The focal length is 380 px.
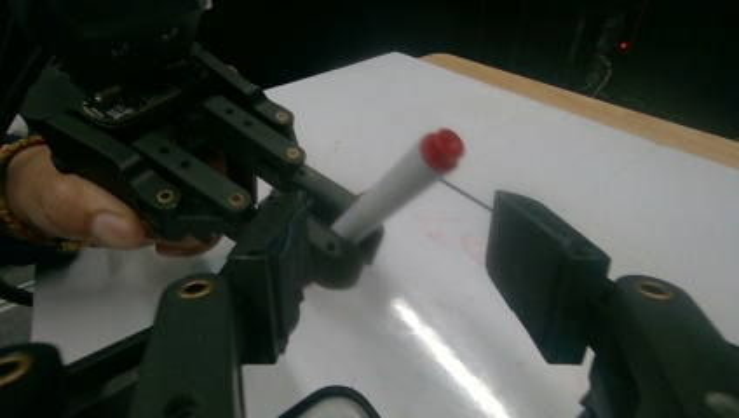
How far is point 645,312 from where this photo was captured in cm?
6.1

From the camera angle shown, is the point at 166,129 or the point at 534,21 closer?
the point at 166,129

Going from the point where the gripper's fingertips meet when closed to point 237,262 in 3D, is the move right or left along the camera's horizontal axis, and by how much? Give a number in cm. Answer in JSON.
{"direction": "left", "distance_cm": 3.2}

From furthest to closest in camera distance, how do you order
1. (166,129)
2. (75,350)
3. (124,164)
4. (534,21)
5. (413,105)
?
1. (534,21)
2. (413,105)
3. (75,350)
4. (166,129)
5. (124,164)

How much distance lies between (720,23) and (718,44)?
6.6 cm

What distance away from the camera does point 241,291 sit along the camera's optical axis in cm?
6.9

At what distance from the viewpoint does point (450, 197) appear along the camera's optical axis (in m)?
0.30

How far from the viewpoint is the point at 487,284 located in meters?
0.23

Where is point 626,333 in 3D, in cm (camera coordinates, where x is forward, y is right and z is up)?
(6.1, 4.2, -2.0)

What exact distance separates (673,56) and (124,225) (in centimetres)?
189.0

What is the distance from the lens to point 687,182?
0.999 ft

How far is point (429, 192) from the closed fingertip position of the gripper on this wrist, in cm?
20.1

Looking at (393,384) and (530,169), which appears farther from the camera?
(530,169)

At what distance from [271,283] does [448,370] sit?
0.486ft

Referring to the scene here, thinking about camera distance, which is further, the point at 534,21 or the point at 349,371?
the point at 534,21

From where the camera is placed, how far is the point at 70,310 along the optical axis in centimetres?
23.3

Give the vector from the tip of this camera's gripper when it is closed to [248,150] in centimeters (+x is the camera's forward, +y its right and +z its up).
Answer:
(4.1, -5.8, 3.0)

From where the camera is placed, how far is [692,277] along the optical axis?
0.23 metres

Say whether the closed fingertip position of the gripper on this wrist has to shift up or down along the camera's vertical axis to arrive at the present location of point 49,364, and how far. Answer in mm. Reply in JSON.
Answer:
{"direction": "down", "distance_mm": 16}

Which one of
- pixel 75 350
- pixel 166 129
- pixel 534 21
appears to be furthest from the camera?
pixel 534 21

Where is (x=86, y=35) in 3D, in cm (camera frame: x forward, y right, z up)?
(11.9, -8.9, 5.5)

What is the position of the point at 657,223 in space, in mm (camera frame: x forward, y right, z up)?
(269, 207, -11)

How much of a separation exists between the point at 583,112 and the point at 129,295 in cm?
49.0

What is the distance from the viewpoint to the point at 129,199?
0.13m

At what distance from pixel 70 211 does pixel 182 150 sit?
46mm

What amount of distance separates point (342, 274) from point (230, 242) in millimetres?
173

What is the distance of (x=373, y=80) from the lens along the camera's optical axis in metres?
0.52
